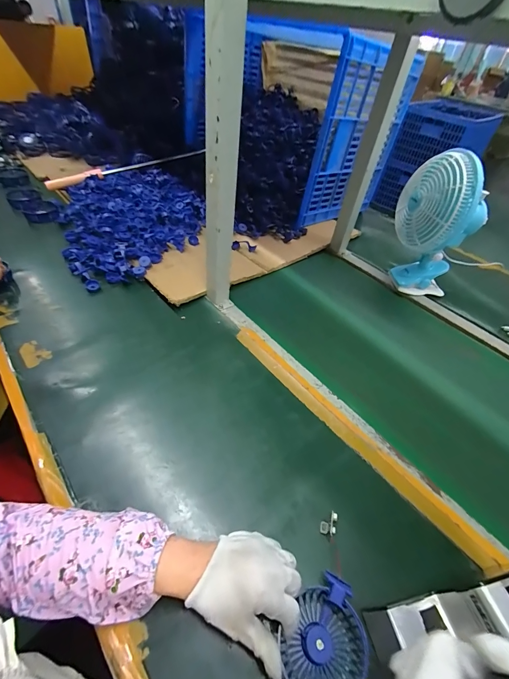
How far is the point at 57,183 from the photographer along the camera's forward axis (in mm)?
889

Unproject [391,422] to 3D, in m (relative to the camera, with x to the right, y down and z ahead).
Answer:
(0.240, 0.146, 0.536)

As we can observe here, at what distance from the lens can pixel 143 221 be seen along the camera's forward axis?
788 millimetres

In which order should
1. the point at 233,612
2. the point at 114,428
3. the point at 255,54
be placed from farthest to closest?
1. the point at 255,54
2. the point at 114,428
3. the point at 233,612

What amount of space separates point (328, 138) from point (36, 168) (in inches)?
39.27

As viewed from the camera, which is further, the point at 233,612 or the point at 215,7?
the point at 215,7

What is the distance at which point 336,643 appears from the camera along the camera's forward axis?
0.32m

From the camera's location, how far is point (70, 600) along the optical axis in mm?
304

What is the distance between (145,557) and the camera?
0.31 metres

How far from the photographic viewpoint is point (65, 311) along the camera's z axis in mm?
634

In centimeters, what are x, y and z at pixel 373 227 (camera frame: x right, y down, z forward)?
(41.9, -39.5, 107.7)

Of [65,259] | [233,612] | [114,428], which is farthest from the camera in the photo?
[65,259]

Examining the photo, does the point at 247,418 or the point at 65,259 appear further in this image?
the point at 65,259

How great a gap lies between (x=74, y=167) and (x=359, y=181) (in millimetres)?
959

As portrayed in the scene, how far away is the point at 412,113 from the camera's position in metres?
2.07

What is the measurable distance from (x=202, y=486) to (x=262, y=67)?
141.4 cm

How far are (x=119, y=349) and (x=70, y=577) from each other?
0.36 metres

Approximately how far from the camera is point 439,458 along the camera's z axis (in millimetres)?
488

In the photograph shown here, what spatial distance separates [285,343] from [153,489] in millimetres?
382

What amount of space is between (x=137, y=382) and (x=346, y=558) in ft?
1.31

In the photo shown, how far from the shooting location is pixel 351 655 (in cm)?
31.4

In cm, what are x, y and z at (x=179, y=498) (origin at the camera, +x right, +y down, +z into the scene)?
(-10.1, 21.4, 41.1)

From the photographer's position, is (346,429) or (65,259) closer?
(346,429)
